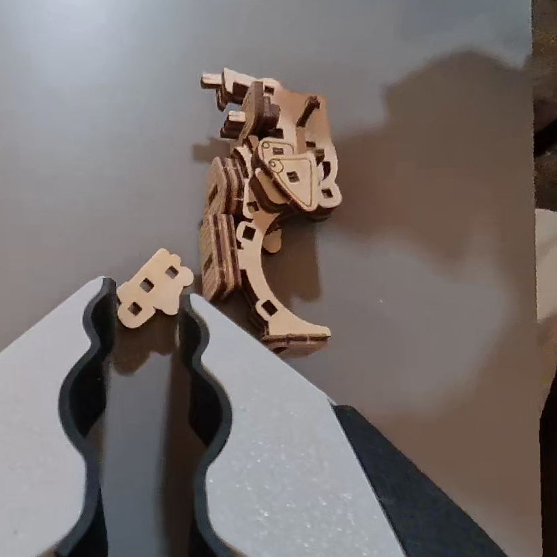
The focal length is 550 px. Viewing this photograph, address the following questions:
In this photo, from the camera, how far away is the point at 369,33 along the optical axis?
0.234 meters

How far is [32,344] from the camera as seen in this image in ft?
0.328

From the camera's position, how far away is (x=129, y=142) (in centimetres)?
17.6

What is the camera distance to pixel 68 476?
2.84 inches

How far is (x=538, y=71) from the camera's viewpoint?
1520mm

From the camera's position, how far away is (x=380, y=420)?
0.173 metres

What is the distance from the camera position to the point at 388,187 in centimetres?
20.9

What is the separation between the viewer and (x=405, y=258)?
7.89 inches

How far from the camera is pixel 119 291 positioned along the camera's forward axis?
0.148 meters
